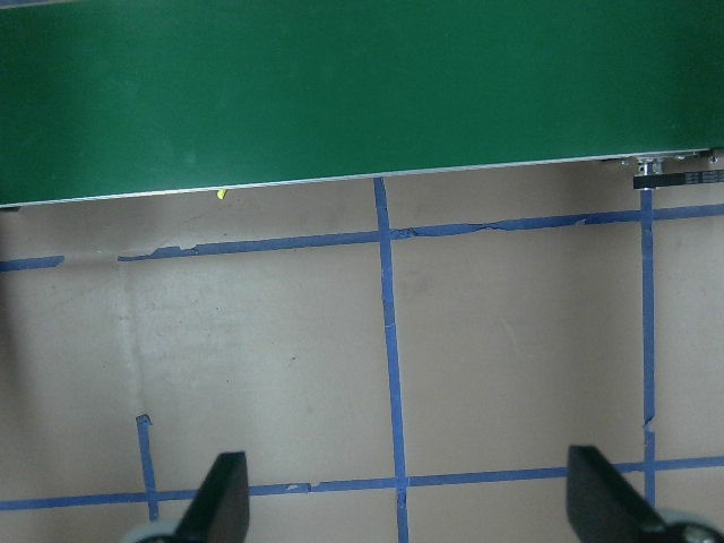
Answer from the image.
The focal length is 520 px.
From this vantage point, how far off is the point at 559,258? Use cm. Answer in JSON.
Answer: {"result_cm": 48.3}
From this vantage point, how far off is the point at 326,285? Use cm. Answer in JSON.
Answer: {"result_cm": 49.1}
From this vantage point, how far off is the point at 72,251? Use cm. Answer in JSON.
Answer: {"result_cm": 49.3}
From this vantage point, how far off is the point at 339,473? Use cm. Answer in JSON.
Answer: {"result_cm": 51.2}
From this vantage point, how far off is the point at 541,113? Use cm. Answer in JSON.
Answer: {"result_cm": 39.4}
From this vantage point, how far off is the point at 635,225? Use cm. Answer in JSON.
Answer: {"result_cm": 47.8}
